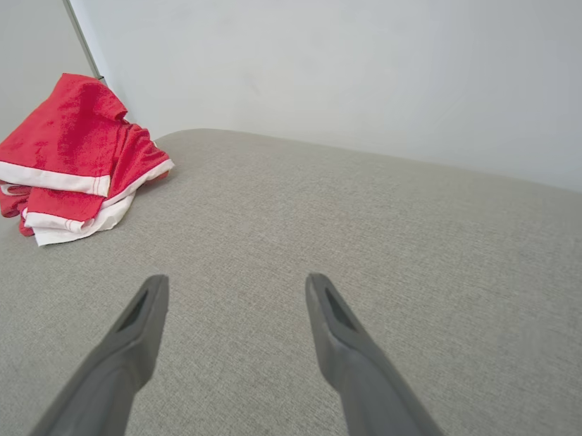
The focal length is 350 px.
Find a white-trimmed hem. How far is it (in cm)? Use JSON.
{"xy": [21, 175], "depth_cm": 37.7}
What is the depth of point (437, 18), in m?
0.400
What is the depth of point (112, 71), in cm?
89.6
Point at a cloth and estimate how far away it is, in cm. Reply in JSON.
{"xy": [68, 168], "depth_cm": 38.4}
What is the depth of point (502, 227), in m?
0.256
